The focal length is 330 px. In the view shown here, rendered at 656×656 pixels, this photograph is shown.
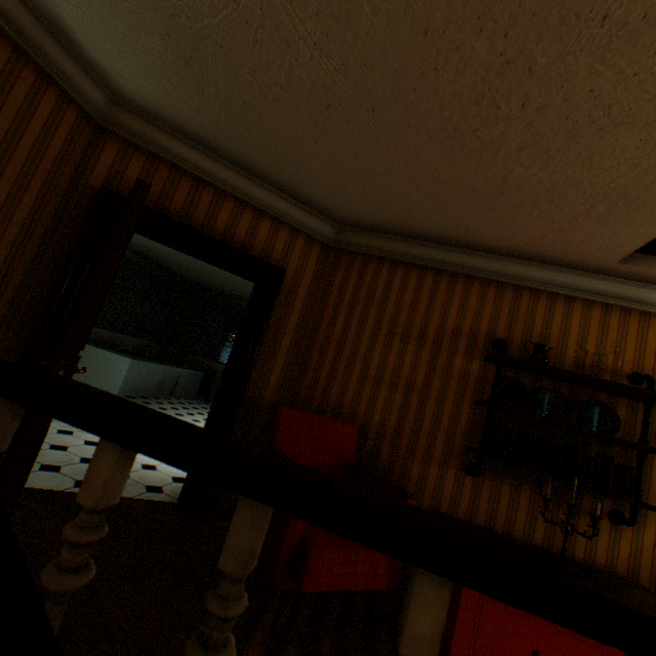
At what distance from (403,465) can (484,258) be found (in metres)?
2.22

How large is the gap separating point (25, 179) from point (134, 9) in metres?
1.40

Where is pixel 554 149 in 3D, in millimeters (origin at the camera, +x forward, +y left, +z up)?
(2006, -1382, 1094)

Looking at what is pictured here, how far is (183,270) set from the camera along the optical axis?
8477mm

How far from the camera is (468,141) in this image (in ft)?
7.01

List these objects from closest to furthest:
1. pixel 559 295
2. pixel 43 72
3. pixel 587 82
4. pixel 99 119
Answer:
pixel 587 82 < pixel 43 72 < pixel 99 119 < pixel 559 295

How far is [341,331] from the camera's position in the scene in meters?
3.55

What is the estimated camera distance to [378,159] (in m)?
2.53

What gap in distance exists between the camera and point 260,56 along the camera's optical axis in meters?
1.99

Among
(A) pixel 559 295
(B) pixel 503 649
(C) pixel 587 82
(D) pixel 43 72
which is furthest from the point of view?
(A) pixel 559 295

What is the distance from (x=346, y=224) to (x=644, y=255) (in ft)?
8.90

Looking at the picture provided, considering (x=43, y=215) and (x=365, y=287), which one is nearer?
(x=43, y=215)

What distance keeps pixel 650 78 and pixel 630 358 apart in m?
2.46

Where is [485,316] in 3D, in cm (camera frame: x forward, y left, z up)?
(333, -160, 12)

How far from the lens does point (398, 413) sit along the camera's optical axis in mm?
3264

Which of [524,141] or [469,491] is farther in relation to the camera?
[469,491]

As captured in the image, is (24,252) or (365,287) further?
(365,287)

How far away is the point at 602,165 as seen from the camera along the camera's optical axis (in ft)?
6.61

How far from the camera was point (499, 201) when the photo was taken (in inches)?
102

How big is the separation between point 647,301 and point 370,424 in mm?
2841

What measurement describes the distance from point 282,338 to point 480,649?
2.73 m

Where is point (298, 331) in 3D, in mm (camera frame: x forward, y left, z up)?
(3586, 319, -39)

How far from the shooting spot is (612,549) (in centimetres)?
274
